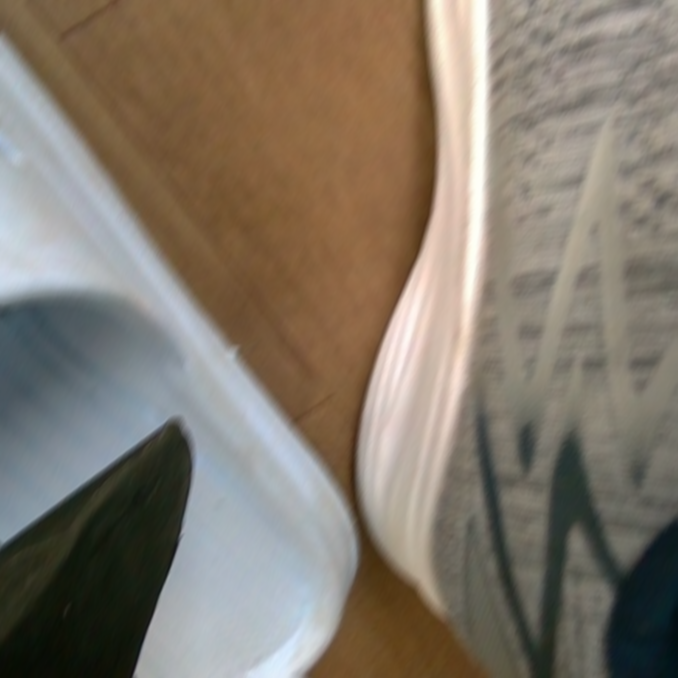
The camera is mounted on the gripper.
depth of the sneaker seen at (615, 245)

About 3.5 inches

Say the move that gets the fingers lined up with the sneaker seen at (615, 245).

1.0 inches right, 1.3 inches up

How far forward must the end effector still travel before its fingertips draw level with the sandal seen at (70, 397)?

About 1.2 inches

